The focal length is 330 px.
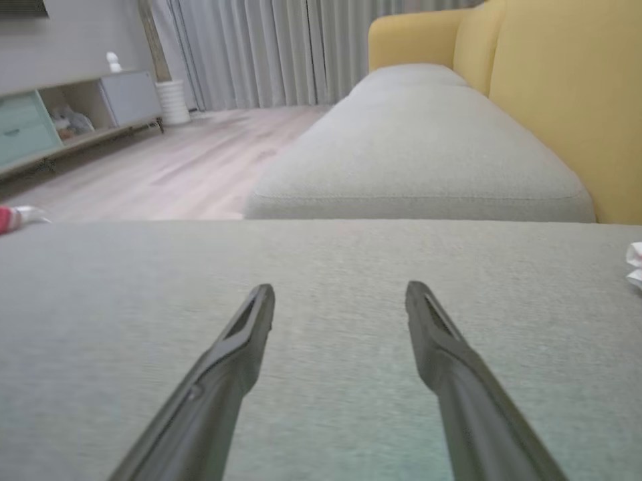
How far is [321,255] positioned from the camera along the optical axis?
28.9 cm

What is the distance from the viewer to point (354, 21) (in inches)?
121.89

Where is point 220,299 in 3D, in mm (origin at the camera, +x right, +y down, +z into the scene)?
(-73, 44, 242)

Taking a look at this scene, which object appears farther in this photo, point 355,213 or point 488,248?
point 355,213

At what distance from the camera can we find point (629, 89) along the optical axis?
448 millimetres

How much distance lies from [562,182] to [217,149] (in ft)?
6.946

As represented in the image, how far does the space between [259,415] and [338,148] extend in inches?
21.58

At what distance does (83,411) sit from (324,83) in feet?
11.909

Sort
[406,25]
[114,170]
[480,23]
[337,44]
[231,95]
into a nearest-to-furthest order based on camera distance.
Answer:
1. [480,23]
2. [114,170]
3. [406,25]
4. [337,44]
5. [231,95]

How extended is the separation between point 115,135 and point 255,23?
166.3 cm

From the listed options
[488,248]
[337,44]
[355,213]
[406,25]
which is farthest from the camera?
[337,44]

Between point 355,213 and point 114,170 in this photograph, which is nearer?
point 355,213

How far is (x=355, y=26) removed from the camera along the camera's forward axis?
311.5 centimetres

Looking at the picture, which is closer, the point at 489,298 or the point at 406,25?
the point at 489,298

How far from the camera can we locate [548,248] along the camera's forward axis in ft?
0.909

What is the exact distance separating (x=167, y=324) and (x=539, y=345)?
0.239 meters

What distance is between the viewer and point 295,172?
592 mm

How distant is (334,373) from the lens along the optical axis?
0.179 metres

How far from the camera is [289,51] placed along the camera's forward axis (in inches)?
131.06

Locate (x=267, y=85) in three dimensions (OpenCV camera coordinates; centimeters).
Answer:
(-54.5, -158.4, 351.7)

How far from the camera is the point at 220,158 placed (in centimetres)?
204.6

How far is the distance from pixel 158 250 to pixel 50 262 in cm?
10.9

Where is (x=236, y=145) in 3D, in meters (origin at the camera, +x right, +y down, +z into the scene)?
(-0.560, -0.626, 2.273)
